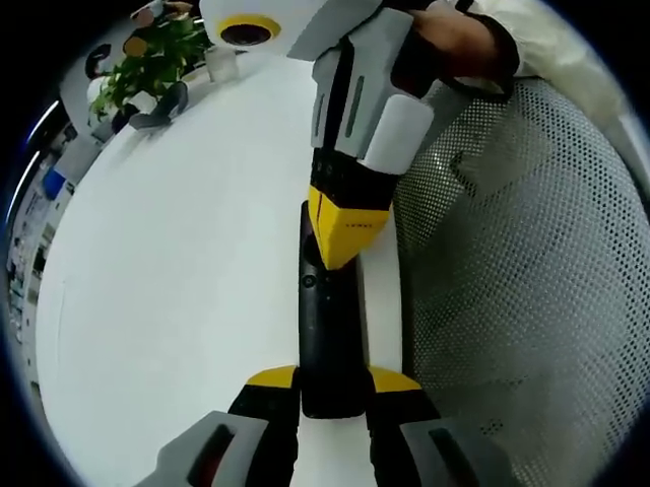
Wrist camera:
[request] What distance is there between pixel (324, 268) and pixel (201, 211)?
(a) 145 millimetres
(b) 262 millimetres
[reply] a
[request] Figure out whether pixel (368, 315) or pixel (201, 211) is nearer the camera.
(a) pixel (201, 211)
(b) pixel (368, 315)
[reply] b
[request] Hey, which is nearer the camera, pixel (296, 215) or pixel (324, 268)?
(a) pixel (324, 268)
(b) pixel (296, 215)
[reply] a
